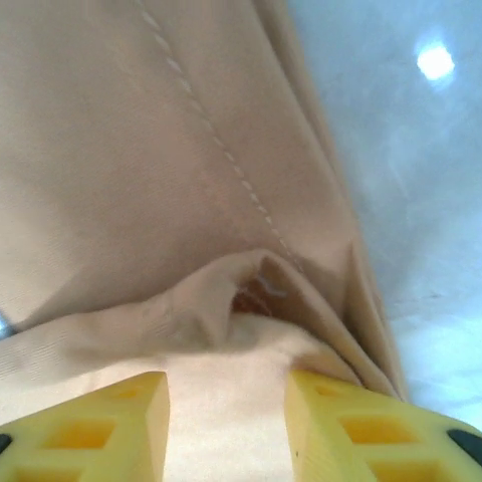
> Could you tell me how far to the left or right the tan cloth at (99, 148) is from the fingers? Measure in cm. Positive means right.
-2.1
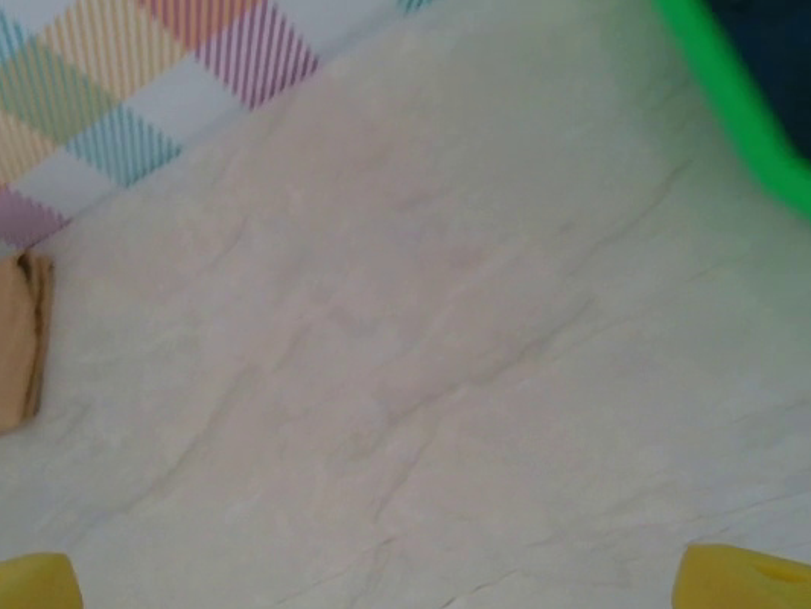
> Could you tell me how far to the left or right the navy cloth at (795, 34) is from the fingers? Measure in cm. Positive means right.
22.4
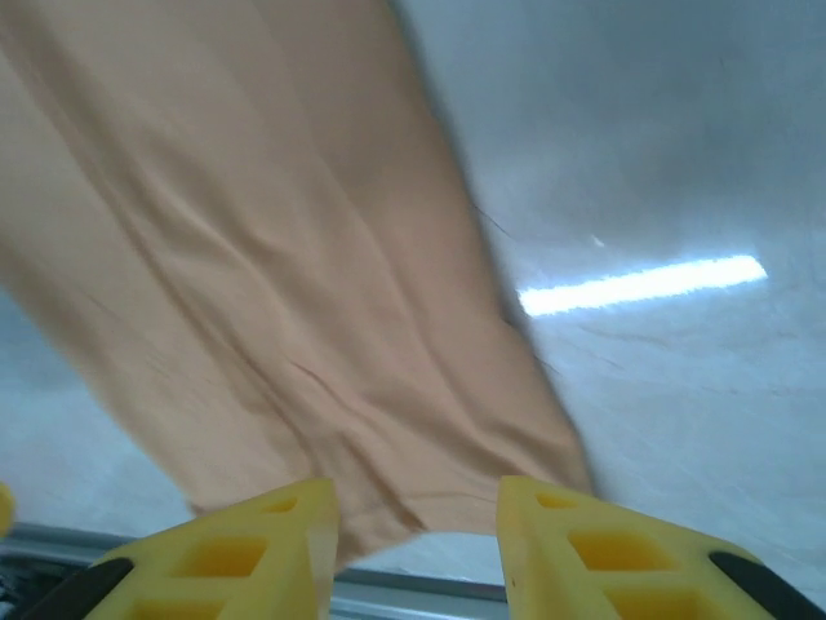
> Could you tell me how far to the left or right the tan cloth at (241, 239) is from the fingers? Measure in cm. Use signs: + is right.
-5.6
